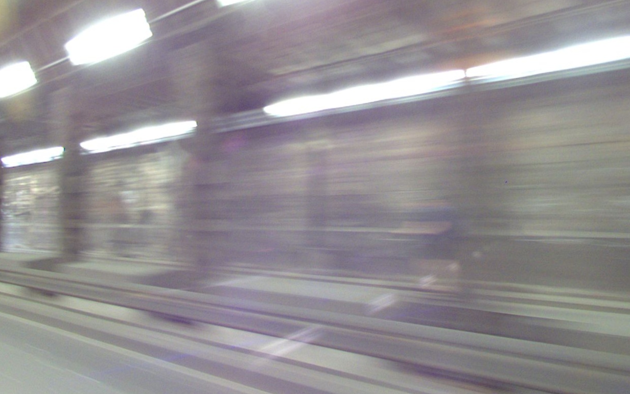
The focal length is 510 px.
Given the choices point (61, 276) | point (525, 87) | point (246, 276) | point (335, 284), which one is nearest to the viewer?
point (61, 276)

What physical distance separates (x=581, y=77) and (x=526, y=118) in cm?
111

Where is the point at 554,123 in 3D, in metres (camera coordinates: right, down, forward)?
(4.31, -1.30, 9.74)

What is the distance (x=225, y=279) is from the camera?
1327cm

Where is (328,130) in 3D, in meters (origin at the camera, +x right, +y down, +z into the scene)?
(0.31, -1.61, 12.71)

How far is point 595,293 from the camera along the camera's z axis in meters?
9.17

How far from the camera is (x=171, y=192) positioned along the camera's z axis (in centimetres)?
1632

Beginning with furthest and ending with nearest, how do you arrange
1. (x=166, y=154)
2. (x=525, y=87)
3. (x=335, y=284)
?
(x=166, y=154), (x=335, y=284), (x=525, y=87)

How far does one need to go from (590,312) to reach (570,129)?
10.3 feet

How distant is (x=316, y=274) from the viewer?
12559 millimetres

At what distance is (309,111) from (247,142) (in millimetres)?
2524

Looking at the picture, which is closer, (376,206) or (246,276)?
(376,206)

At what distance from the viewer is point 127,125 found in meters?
16.4

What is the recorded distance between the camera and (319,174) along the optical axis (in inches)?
506

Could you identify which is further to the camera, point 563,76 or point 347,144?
point 347,144

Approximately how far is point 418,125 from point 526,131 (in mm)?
2160

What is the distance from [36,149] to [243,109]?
498 inches

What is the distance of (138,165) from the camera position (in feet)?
57.4

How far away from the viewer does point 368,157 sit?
39.4 ft

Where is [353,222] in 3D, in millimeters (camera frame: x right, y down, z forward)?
(880, 574, 12194)

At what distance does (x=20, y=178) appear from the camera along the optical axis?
2319 cm

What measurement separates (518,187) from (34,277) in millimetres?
8768

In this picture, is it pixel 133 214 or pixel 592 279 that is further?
pixel 133 214
